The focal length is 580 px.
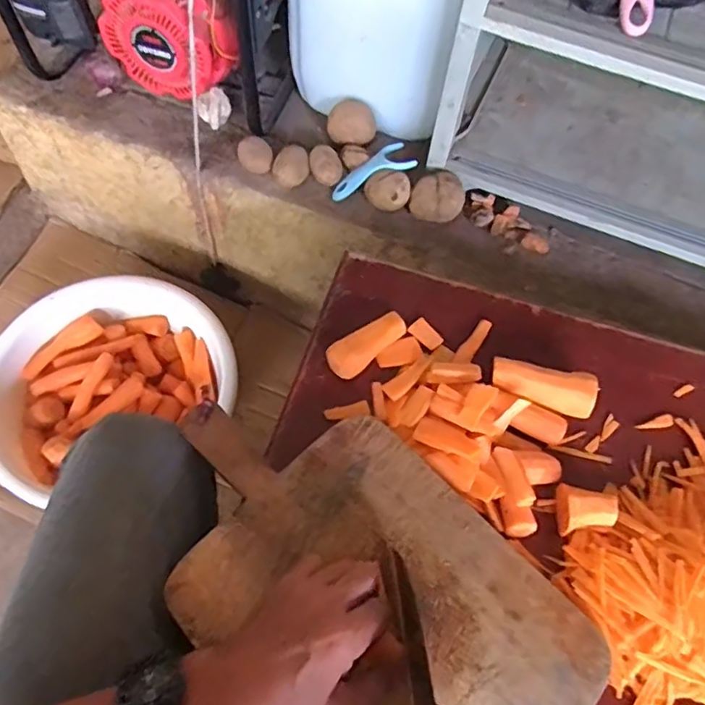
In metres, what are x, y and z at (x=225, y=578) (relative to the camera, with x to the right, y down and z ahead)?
(-0.101, 0.180, 0.460)

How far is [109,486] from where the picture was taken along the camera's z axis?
1.512ft

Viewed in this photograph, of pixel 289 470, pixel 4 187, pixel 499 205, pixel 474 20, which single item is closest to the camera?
pixel 289 470

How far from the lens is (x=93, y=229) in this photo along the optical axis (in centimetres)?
105.7

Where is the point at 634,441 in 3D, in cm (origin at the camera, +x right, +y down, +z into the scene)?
(27.4, 8.7, 56.1)

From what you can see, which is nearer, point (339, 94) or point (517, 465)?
point (517, 465)

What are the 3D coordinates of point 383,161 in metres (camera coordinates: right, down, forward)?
(0.041, -0.256, 0.774)

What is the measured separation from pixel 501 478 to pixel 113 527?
328mm

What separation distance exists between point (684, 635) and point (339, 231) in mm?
601

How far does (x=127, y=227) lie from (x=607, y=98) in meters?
0.807

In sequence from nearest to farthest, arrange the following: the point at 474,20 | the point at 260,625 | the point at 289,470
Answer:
the point at 260,625
the point at 289,470
the point at 474,20

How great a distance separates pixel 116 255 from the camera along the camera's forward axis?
1081 millimetres

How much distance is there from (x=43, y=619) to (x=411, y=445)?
1.053 ft

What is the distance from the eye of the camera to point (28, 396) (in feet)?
2.880

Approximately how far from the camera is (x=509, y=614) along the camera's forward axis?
46.0 centimetres

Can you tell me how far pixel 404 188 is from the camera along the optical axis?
765 mm

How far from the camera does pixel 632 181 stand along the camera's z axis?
2.564 feet

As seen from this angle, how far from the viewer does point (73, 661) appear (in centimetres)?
42.8

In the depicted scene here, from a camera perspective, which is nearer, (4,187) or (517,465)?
(517,465)

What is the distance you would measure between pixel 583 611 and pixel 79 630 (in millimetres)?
395

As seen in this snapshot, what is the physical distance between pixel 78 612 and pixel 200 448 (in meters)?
0.152

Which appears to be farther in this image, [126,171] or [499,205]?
[126,171]

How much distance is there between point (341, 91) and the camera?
820 mm
